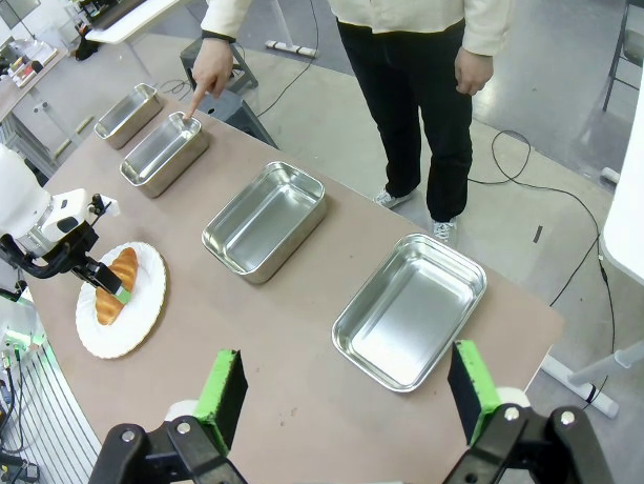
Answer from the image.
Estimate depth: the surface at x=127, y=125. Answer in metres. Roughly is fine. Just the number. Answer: 0.78
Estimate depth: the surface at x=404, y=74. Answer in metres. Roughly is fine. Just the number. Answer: 0.88
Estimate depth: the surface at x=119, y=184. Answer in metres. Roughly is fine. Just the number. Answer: 0.75
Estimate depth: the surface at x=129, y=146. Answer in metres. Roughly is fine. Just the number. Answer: 0.80
